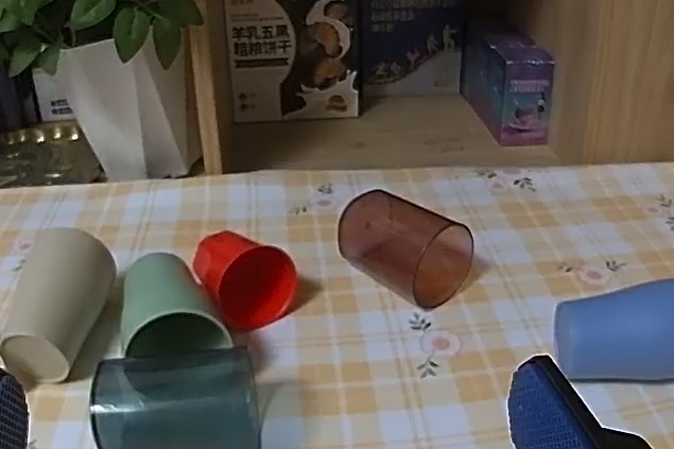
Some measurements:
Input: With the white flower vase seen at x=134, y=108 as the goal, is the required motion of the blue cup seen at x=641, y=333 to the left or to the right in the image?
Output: left
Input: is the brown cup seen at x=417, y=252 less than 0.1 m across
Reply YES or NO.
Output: YES
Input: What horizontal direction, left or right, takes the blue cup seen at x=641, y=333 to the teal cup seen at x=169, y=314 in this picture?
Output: left
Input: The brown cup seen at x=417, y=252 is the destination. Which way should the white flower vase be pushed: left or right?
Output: right
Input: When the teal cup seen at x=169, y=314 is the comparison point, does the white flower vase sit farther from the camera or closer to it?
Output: farther
